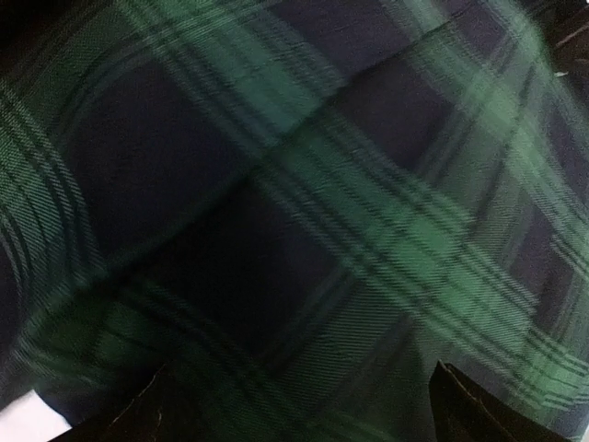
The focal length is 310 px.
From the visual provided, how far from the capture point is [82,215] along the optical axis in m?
0.078

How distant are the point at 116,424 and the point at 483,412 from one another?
92mm

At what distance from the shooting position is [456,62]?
0.120m

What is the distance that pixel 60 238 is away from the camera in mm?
75

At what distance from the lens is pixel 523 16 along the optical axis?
0.445 feet

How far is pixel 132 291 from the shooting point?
0.083m

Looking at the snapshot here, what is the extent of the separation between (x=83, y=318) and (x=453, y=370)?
116mm

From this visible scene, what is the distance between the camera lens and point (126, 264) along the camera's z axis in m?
0.082

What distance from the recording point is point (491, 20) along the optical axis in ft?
0.422

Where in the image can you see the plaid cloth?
(304,203)

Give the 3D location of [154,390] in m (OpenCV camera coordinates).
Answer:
(-0.044, 0.049, 0.078)

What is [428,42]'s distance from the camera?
11.5 cm

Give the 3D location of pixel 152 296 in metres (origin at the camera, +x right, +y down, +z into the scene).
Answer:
(-0.044, 0.021, 0.084)
